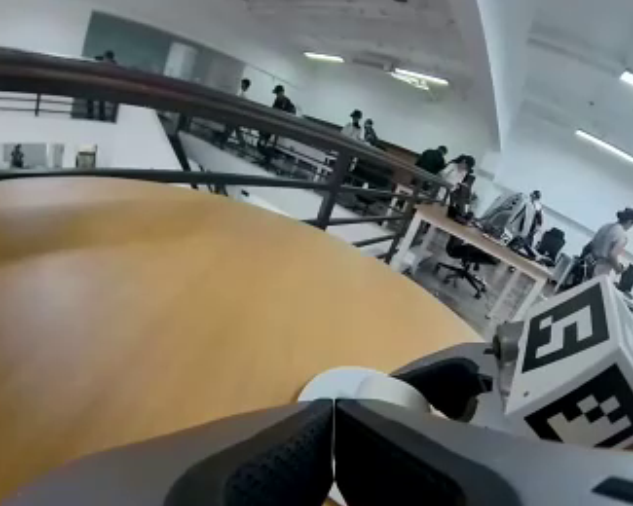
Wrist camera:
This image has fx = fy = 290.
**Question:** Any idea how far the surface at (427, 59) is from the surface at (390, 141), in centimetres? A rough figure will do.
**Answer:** 179 centimetres

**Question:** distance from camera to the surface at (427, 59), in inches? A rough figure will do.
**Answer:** 190 inches

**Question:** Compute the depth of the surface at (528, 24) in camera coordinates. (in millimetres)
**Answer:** 2678 millimetres

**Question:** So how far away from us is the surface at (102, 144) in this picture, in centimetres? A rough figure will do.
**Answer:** 445 centimetres

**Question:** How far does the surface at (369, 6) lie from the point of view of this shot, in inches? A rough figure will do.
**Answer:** 158 inches

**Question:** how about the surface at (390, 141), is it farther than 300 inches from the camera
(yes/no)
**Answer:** No

